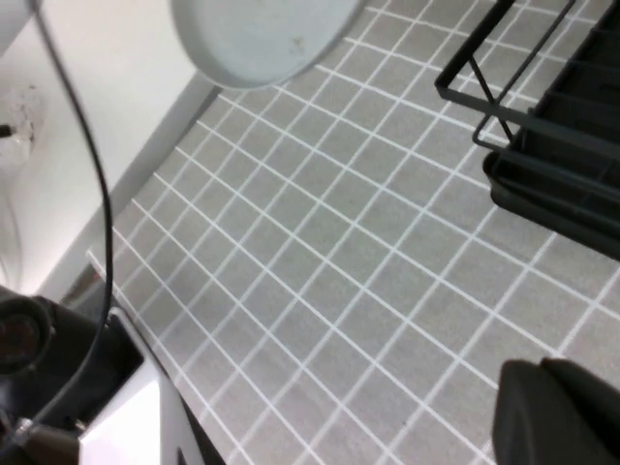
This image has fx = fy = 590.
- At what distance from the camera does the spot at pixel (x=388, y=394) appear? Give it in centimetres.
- Approx. 40.9 centimetres
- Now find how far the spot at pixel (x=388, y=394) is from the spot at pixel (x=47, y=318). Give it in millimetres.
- Approx. 303 millimetres
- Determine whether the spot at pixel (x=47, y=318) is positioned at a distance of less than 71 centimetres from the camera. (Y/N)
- Y
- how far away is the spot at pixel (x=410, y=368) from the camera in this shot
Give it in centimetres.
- Approx. 40.9 centimetres
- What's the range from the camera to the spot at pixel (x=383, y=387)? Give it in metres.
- Approx. 0.414 metres
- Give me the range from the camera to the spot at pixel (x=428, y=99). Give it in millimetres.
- Approx. 502 millimetres
